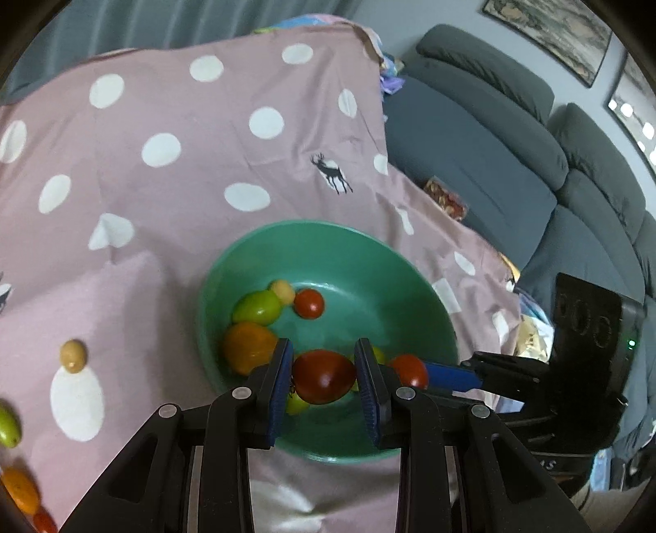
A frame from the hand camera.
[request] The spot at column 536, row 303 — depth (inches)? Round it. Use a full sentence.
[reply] The spot at column 536, row 303 is at a depth of 23 inches.
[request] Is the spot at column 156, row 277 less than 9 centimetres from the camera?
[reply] no
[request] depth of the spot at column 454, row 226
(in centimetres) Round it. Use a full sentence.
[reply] The spot at column 454, row 226 lies at roughly 54 centimetres from the camera.
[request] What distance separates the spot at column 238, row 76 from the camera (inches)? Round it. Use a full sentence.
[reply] The distance between the lens and the spot at column 238, row 76 is 14 inches.
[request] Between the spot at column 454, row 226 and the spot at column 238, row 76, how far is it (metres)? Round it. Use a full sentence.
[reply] Taking depth into account, the spot at column 238, row 76 and the spot at column 454, row 226 are 0.58 metres apart.
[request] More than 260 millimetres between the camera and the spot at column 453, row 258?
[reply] yes
